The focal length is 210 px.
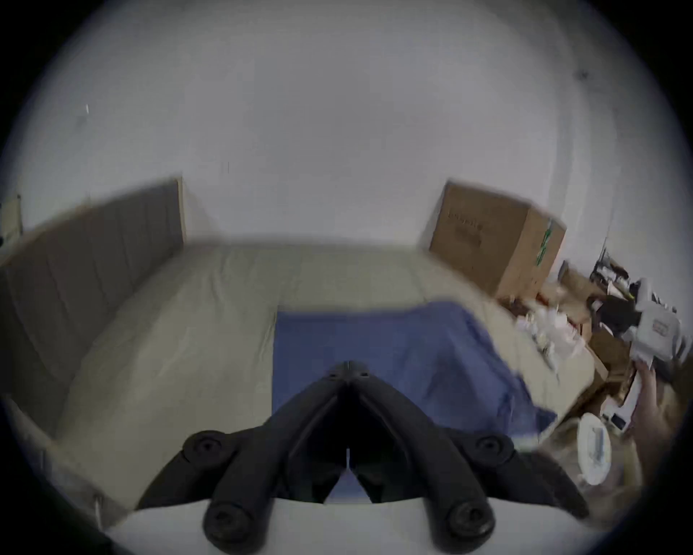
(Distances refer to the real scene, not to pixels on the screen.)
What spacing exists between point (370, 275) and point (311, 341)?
0.43 meters

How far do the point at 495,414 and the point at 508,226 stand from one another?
76.8cm

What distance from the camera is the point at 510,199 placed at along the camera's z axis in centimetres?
67.9

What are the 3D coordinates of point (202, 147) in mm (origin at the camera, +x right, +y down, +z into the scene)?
(-724, -658, 721)

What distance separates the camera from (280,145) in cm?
83.3

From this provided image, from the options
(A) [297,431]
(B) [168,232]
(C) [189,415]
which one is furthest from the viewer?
(B) [168,232]

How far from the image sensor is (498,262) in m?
0.78

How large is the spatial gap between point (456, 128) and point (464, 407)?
1405 mm

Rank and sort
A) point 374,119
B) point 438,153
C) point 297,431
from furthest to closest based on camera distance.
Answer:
point 438,153 → point 374,119 → point 297,431

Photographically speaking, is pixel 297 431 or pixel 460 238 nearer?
pixel 297 431

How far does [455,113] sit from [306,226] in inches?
45.79

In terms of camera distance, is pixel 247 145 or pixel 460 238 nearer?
pixel 247 145

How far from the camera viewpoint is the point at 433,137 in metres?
0.95

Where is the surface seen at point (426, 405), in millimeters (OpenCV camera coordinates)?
(166, 262, 353)

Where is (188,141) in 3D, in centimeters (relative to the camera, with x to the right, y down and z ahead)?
(-80.6, -69.6, 67.8)

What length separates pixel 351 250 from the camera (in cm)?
108.5

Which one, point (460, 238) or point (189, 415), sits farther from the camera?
point (460, 238)

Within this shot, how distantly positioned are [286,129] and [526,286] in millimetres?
1474

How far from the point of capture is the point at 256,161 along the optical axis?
842 millimetres

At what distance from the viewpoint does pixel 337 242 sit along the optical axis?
3.805 feet

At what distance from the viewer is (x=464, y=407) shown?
349mm

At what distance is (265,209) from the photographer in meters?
0.97

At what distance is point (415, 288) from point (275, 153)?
90.6cm
